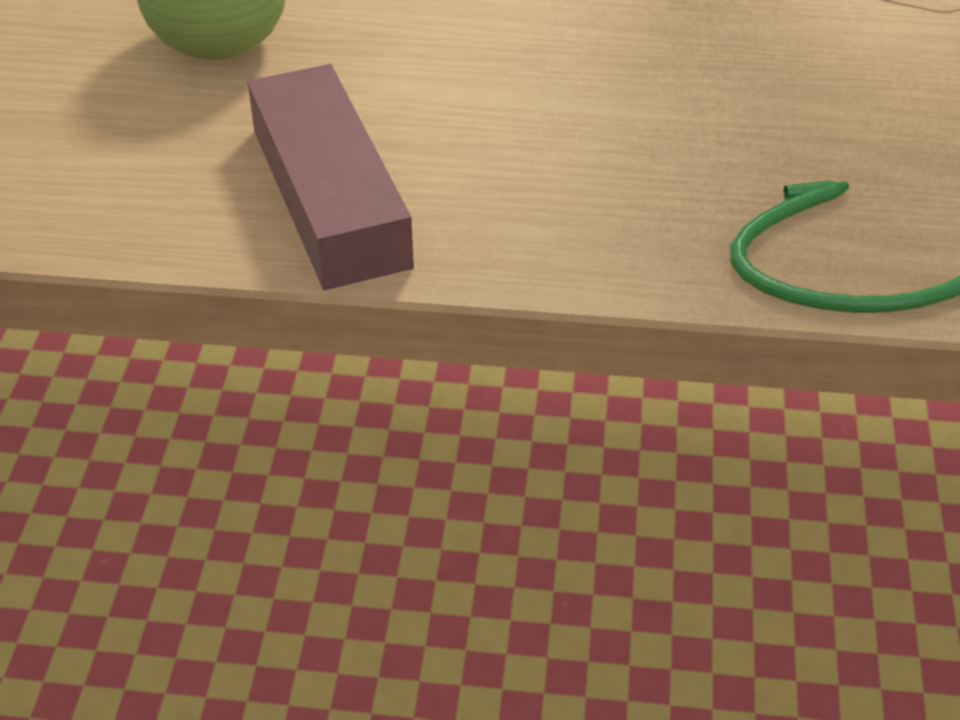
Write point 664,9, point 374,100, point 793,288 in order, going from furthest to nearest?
point 664,9, point 374,100, point 793,288

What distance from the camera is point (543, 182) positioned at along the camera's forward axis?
0.575 m

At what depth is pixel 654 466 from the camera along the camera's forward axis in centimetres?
132.3

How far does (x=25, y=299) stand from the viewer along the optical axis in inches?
21.48

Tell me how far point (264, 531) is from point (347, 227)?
0.791m

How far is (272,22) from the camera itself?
62.0 centimetres

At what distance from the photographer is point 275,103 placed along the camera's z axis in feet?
1.875

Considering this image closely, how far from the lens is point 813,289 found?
531mm

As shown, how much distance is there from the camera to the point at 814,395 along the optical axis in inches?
54.48

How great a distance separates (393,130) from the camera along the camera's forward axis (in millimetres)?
600

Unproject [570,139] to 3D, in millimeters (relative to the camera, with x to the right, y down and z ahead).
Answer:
(36, -89, 595)

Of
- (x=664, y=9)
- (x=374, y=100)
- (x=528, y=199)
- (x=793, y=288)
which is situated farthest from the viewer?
(x=664, y=9)

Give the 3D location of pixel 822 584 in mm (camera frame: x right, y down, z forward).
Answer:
(284, 186, 1231)

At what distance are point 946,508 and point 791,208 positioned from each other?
31.82 inches

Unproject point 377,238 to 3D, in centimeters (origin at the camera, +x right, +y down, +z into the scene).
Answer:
(-3.6, -4.3, 52.4)

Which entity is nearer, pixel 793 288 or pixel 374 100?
pixel 793 288

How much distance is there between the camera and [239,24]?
0.606 m

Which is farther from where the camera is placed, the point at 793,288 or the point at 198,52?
the point at 198,52

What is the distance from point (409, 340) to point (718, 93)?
0.181 metres

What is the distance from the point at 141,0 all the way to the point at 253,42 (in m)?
0.048

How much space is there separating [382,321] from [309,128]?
0.275ft
